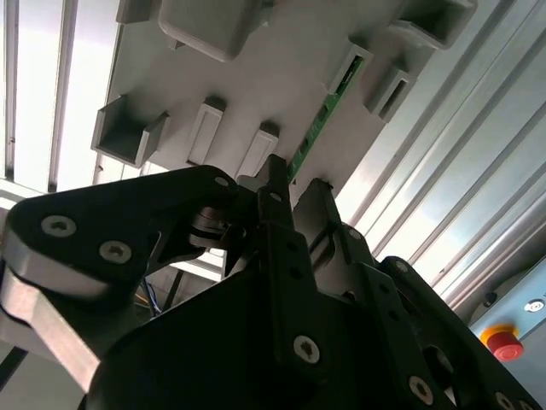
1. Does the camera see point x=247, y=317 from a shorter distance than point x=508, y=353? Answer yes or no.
Yes
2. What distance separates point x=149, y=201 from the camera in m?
Somewhere near 0.09 m.
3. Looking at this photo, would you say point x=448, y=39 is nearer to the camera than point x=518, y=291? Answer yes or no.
Yes
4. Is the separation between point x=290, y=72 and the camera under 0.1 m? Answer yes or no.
No
